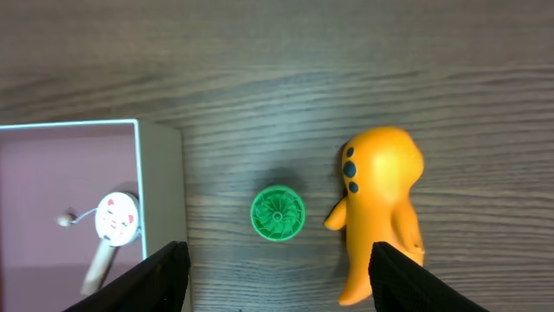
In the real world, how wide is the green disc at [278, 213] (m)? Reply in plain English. 0.050 meters, roughly.
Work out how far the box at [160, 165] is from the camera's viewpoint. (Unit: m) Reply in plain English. It's roughly 0.226 meters from the lens.
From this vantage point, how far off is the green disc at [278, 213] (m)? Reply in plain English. 0.256 meters.
